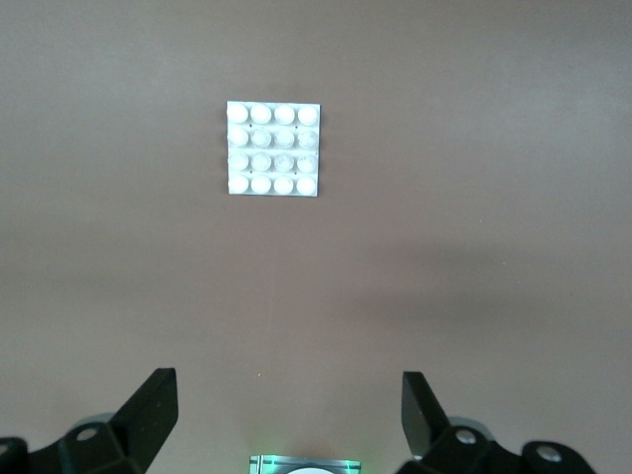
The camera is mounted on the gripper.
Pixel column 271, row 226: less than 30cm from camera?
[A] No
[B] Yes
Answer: A
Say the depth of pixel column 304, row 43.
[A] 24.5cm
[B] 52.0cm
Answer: B
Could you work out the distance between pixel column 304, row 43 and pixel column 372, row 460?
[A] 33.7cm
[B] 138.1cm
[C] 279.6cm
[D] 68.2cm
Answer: D
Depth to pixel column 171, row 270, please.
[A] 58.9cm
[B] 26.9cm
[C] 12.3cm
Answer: A
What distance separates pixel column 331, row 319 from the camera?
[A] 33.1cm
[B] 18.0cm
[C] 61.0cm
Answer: C
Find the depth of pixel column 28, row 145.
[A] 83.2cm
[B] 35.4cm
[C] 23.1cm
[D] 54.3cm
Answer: D
